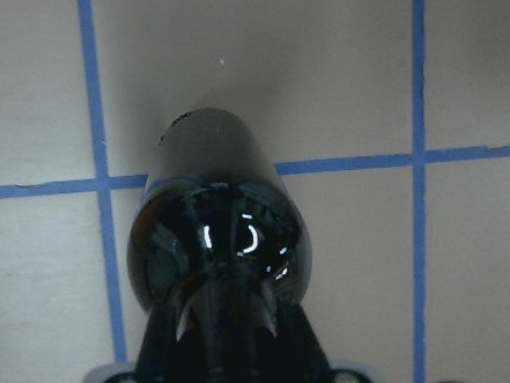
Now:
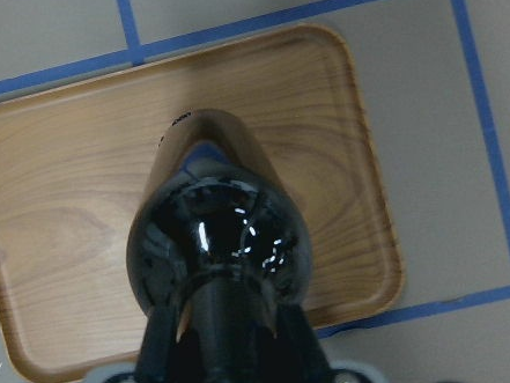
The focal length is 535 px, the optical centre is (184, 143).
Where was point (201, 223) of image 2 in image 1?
moved
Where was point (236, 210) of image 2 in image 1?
moved
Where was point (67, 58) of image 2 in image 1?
out of view
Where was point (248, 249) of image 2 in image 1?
moved
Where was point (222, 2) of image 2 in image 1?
out of view
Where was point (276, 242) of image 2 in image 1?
moved
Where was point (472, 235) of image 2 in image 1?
[54, 122]
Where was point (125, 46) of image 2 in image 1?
out of view
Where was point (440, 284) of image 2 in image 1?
[17, 166]
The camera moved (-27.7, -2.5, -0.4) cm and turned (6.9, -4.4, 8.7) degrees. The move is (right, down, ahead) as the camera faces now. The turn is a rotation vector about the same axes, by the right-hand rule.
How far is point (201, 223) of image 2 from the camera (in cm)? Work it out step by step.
Same point in image 1: it moved, so can't triangulate
Estimated depth: about 18.3 cm
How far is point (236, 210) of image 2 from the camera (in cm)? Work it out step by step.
Same point in image 1: it moved, so can't triangulate
Estimated depth: about 18.4 cm
